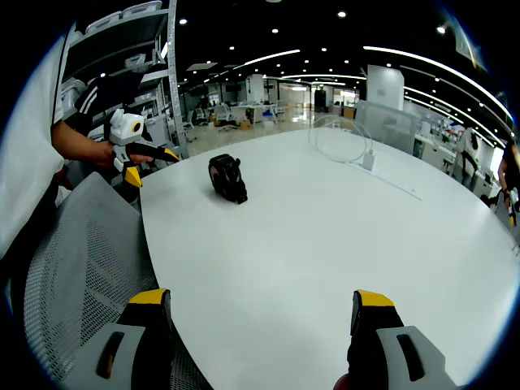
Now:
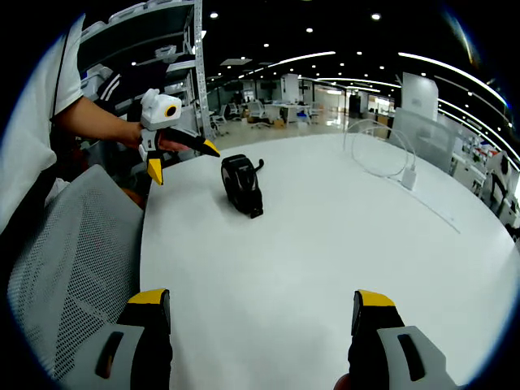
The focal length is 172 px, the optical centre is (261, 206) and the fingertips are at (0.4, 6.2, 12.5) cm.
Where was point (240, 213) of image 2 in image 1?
[228, 201]
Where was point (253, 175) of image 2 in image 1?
[237, 169]
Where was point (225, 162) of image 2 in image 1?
[213, 161]
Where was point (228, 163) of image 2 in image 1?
[216, 162]
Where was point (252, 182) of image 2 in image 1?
[237, 175]
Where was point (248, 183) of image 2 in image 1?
[234, 175]
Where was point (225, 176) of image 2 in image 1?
[213, 173]
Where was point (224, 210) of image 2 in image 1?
[213, 200]
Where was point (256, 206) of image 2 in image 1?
[241, 194]
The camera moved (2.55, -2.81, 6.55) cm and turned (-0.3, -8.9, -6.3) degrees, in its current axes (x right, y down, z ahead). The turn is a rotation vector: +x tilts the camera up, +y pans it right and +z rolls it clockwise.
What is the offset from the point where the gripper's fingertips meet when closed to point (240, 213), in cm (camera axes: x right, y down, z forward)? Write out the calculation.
Match in image 1: (228, 201)
Lens distortion: small
Corrected for the turn = (228, 201) rotated by (0.3, 8.9, 6.3) degrees = (256, 198)
Disparity in x = 256 - 240 = 16 px
Pixels from centre = 256 - 261 = -5 px
Depth = (focal length * move right - pixels from centre * move ahead) / disparity = (172 * 2.55 - (-5) * 6.55) / 16 = (438.6 - (-32.75)) / 16 = 471.35 / 16 = 29.5 cm
Right of the camera: about -3.8 cm
Down from the camera: about 1.2 cm
Offset = (right, down, depth) - fingertips = (-3.8, 1.2, 29.5) - (0.4, 6.2, 12.5) = (-4.2, -5.0, 17.0) cm
Between the fingers? no
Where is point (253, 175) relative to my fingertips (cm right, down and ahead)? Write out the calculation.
Match in image 1: (237, 169)
Lens distortion: small
Corrected for the turn = (237, 169) rotated by (0.3, 8.9, 6.3) degrees = (268, 167)
Disparity in x = 268 - 253 = 15 px
Pixels from centre = 268 - 261 = 7 px
Depth = (focal length * move right - pixels from centre * move ahead) / disparity = (172 * 2.55 - 7 * 6.55) / 15 = (438.6 - 45.85) / 15 = 392.75 / 15 = 26.2 cm
Right of the camera: about -1.4 cm
Down from the camera: about -4.8 cm
Offset = (right, down, depth) - fingertips = (-1.4, -4.8, 26.2) - (0.4, 6.2, 12.5) = (-1.8, -11.0, 13.7) cm
Between the fingers? no
